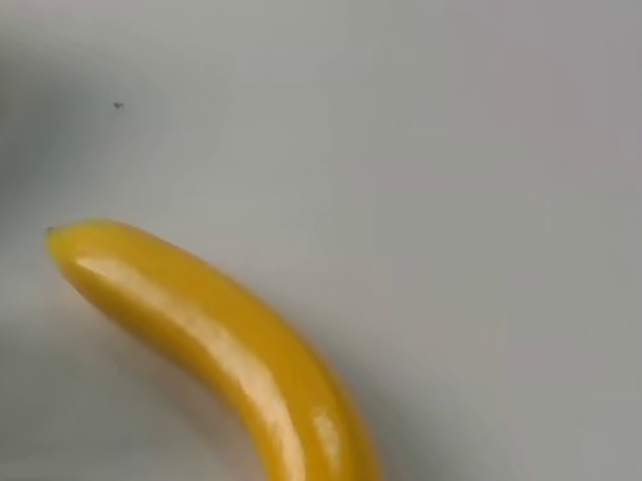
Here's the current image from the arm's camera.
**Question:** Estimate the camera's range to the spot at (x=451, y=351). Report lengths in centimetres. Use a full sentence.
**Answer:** The range from the camera to the spot at (x=451, y=351) is 45.7 cm.

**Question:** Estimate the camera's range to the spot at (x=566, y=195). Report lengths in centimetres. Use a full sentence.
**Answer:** The range from the camera to the spot at (x=566, y=195) is 50.7 cm.

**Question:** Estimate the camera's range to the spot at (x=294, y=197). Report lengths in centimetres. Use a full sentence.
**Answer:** The range from the camera to the spot at (x=294, y=197) is 50.5 cm.

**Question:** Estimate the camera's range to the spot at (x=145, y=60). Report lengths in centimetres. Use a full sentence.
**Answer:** The range from the camera to the spot at (x=145, y=60) is 55.6 cm.

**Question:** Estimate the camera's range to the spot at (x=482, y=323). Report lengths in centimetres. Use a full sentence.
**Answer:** The range from the camera to the spot at (x=482, y=323) is 46.6 cm.

